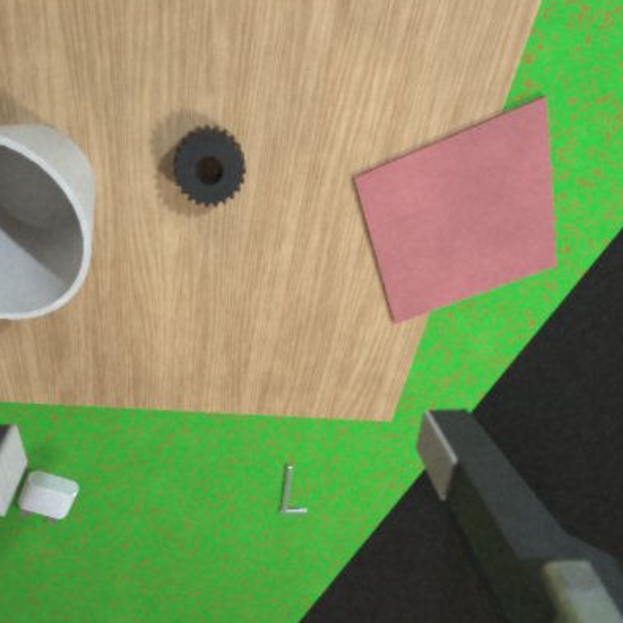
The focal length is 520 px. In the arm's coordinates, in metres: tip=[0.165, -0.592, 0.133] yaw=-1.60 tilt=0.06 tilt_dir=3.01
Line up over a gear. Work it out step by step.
Gear: at (205, 183)
Going straight down, the gripper lands at: (217, 187)
Gap right in the image ≈ -0.005 m
Gap up in the image ≈ 0.001 m
Image right, in the arm's axes = (cos(yaw), sin(yaw)) = (cos(-1.60), sin(-1.60)) = (-0.029, -1.000)
Image up, in the arm's axes = (-sin(yaw), cos(yaw)) = (1.000, -0.029)
Move = gap right × image right + gap up × image up = -0.005 × (-0.029, -1.000) + 0.001 × (1.000, -0.029) = (0.001, 0.005) m
Target = tip + move = (0.165, -0.592) + (0.001, 0.005) = (0.166, -0.587) m
Length of the move = √(0.001² + 0.005²) = 0.005 m
Lined up to begin with (within 0.02 m)? 0.005 < 0.02, so yes
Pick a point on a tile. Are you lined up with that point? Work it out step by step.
Tile: at (462, 212)
Going straight down, the gripper lands at: (217, 187)
Gap right in the image ≈ 0.138 m
Gap up in the image ≈ -0.021 m
Image right, in the arm's axes = (cos(yaw), sin(yaw)) = (cos(-1.60), sin(-1.60)) = (-0.029, -1.000)
Image up, in the arm's axes = (-sin(yaw), cos(yaw)) = (1.000, -0.029)
Move = gap right × image right + gap up × image up = 0.138 × (-0.029, -1.000) + (-0.021) × (1.000, -0.029) = (-0.025, -0.137) m
Target = tip + move = (0.165, -0.592) + (-0.025, -0.137) = (0.140, -0.729) m
Length of the move = √((-0.025)² + (-0.137)²) = 0.139 m
Lined up (within 0.02 m)? 0.139 ≥ 0.02, so no
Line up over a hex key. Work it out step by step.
Hex key: at (286, 496)
Going straight down, the gripper lands at: (217, 187)
Gap right in the image ≈ 0.048 m
Gap up in the image ≈ -0.252 m
Image right, in the arm's axes = (cos(yaw), sin(yaw)) = (cos(-1.60), sin(-1.60)) = (-0.029, -1.000)
Image up, in the arm's axes = (-sin(yaw), cos(yaw)) = (1.000, -0.029)
Move = gap right × image right + gap up × image up = 0.048 × (-0.029, -1.000) + (-0.252) × (1.000, -0.029) = (-0.253, -0.041) m
Target = tip + move = (0.165, -0.592) + (-0.253, -0.041) = (-0.088, -0.633) m
Length of the move = √((-0.253)² + (-0.041)²) = 0.256 m
Lined up to begin with (within 0.02 m)? 0.256 ≥ 0.02, so no
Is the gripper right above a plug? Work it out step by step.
Plug: at (48, 496)
Going straight down, the gripper lands at: (217, 187)
Gap right in the image ≈ -0.136 m
Gap up in the image ≈ -0.229 m
Image right, in the arm's axes = (cos(yaw), sin(yaw)) = (cos(-1.60), sin(-1.60)) = (-0.029, -1.000)
Image up, in the arm's axes = (-sin(yaw), cos(yaw)) = (1.000, -0.029)
Move = gap right × image right + gap up × image up = -0.136 × (-0.029, -1.000) + (-0.229) × (1.000, -0.029) = (-0.225, 0.143) m
Target = tip + move = (0.165, -0.592) + (-0.225, 0.143) = (-0.060, -0.449) m
Length of the move = √((-0.225)² + 0.143²) = 0.267 m
Lined up (within 0.02 m)? 0.267 ≥ 0.02, so no
